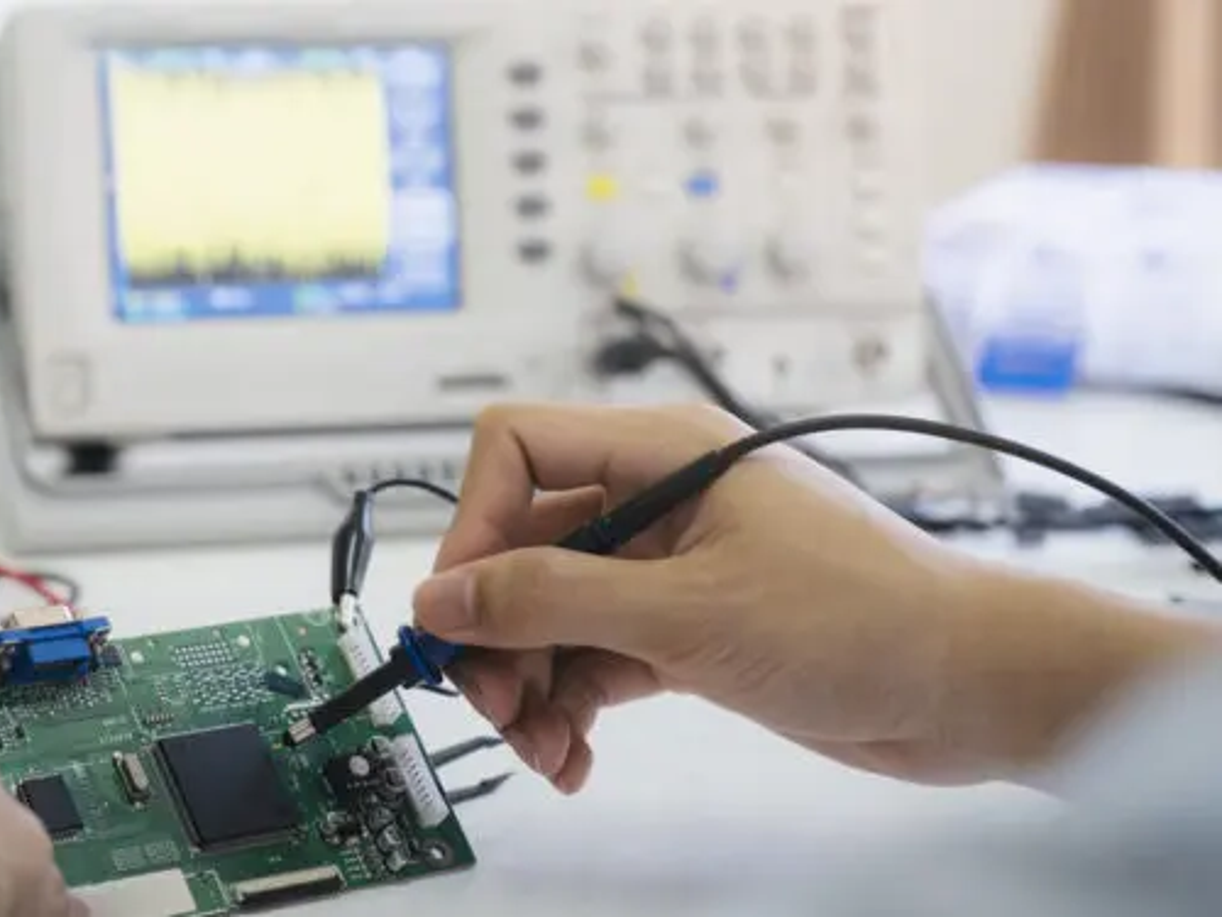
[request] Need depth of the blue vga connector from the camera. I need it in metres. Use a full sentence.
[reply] The blue vga connector appears at a camera distance of 0.692 m.
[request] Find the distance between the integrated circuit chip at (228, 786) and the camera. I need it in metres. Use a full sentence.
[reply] In camera coordinates, the integrated circuit chip at (228, 786) has a depth of 0.668 m.
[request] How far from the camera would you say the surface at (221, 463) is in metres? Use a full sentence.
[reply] The distance from the camera to the surface at (221, 463) is 0.919 m.
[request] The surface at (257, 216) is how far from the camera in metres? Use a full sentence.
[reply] The camera sees the surface at (257, 216) at a depth of 0.900 m.
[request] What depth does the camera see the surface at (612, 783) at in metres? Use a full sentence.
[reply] From where the picture was taken, the surface at (612, 783) is about 0.715 m away.
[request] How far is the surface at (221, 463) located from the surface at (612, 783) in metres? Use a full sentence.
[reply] The distance of the surface at (221, 463) from the surface at (612, 783) is about 0.239 m.
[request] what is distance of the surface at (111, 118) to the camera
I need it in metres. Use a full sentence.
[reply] The surface at (111, 118) lies at roughly 0.890 m from the camera.
